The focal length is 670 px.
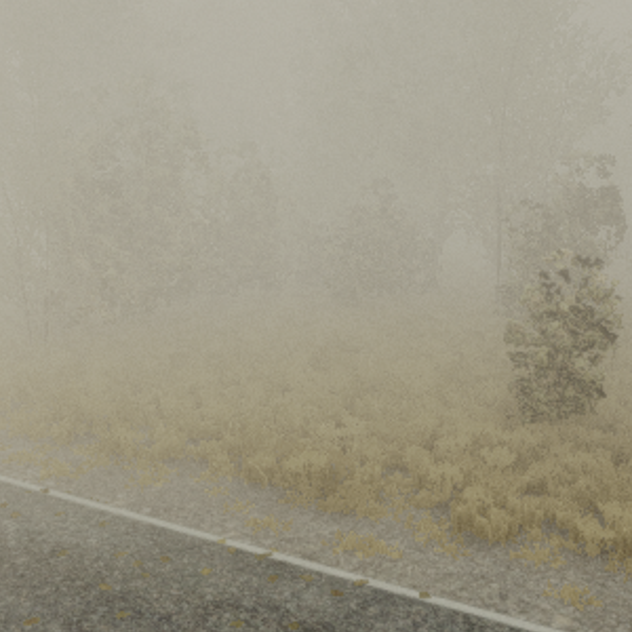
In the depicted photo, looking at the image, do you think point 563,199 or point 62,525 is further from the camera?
point 563,199

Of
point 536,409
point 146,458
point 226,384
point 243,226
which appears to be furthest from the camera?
point 243,226

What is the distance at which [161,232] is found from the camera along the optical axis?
945 inches

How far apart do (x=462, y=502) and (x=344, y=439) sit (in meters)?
3.86

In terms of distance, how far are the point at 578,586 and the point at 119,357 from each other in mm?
13691

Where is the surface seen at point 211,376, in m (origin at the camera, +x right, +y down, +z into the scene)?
(-2.50, 1.48, 15.78)

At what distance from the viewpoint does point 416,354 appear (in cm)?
1785

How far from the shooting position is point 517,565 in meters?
7.78

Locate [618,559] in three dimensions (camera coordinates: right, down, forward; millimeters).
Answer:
(3544, 2895, 7893)

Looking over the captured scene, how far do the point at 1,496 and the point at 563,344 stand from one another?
893 cm

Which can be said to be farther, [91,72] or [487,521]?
[91,72]

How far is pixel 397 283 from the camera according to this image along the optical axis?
26780 millimetres

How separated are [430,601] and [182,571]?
2711 mm

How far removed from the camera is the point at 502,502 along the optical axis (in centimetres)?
912

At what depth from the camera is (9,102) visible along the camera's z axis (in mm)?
26899

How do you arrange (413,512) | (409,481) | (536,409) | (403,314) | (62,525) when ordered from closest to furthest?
(62,525) < (413,512) < (409,481) < (536,409) < (403,314)

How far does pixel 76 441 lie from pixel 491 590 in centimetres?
794

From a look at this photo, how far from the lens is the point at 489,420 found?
12191 mm

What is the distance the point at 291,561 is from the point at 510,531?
2.88 m

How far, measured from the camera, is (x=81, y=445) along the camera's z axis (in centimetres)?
1147

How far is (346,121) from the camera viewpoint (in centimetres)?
3214

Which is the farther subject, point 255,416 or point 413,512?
point 255,416
